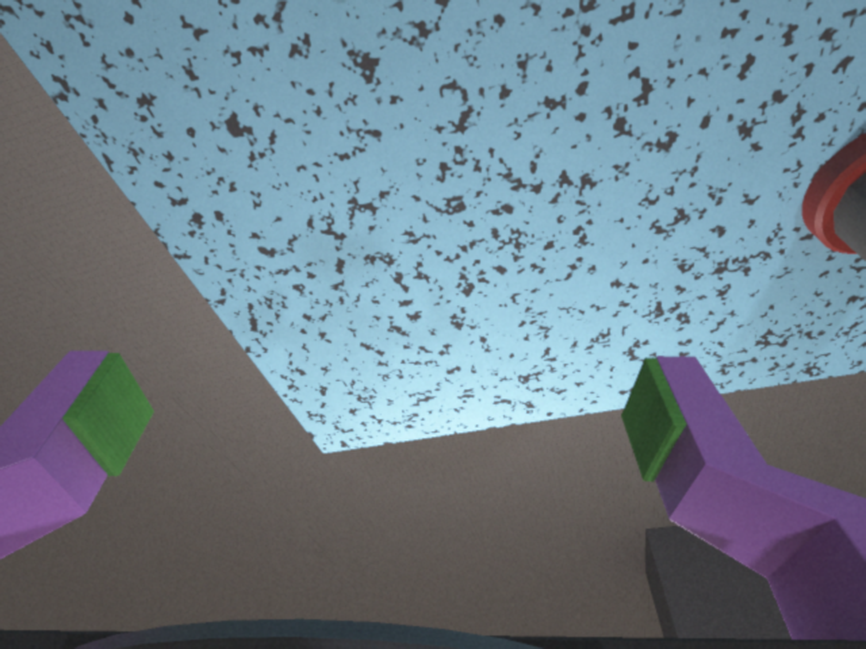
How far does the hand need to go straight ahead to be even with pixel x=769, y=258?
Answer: 25.3 cm
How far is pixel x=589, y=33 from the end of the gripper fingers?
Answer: 27.2 cm
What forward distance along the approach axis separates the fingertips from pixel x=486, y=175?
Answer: 25.6 cm
